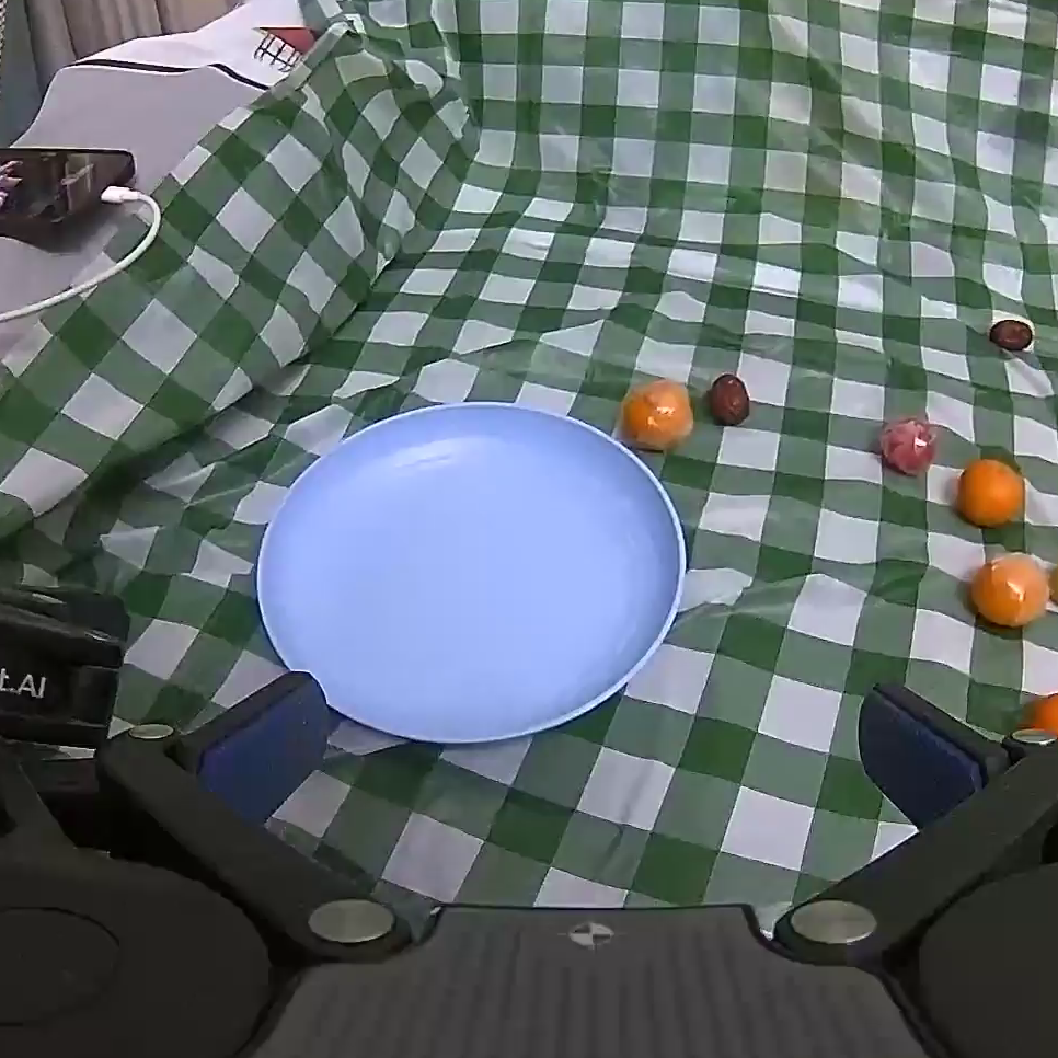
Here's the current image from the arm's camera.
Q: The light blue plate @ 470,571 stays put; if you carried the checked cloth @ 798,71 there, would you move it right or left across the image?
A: Left.
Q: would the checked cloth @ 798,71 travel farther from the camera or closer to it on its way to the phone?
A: Closer.
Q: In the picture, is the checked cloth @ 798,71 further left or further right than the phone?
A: Right.
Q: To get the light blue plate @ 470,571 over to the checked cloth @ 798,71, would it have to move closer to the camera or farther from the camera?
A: Farther.
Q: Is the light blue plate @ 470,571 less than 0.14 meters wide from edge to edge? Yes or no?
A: No.
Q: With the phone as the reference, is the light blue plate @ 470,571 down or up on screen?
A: Down.
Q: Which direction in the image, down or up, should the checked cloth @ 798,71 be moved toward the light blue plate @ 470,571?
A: Down.
